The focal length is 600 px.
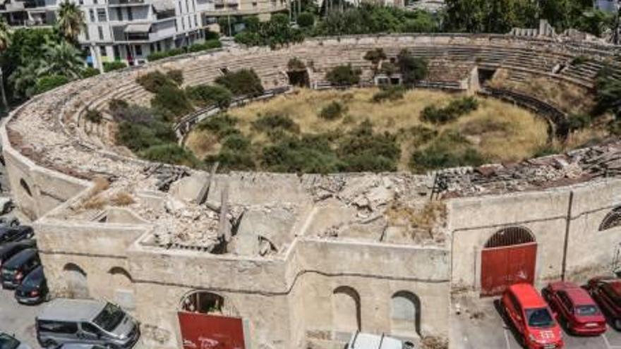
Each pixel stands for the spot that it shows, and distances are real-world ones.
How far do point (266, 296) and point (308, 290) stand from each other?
2.18 meters

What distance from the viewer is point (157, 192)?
2553 cm

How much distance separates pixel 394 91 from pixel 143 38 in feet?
109

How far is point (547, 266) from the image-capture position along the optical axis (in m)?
24.2

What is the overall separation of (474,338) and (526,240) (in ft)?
14.9

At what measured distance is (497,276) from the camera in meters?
24.0

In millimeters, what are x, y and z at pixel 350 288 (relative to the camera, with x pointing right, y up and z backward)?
(1396, -4002, -21141)

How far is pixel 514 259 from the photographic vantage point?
78.0ft

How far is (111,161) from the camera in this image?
30688 millimetres

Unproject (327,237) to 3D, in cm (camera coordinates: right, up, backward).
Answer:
(61, -221, -2125)

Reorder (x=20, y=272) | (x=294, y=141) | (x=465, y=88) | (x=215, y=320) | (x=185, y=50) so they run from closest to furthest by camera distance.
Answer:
(x=215, y=320) < (x=20, y=272) < (x=294, y=141) < (x=465, y=88) < (x=185, y=50)

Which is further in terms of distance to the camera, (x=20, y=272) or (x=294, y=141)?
(x=294, y=141)

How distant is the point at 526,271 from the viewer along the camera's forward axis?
24.1 metres

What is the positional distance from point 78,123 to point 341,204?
81.6 feet

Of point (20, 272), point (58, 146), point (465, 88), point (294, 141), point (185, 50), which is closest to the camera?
point (20, 272)

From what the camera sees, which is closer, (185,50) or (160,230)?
(160,230)

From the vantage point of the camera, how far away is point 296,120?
50.3m

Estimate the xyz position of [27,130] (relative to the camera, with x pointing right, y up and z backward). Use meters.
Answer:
(-17.57, 2.76, -37.44)

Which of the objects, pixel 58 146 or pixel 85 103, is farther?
pixel 85 103

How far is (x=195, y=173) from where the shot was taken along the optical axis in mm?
27547

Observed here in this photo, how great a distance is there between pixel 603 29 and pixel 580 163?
50820 millimetres

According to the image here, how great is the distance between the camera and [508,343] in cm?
2161

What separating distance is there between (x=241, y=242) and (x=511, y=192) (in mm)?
10459
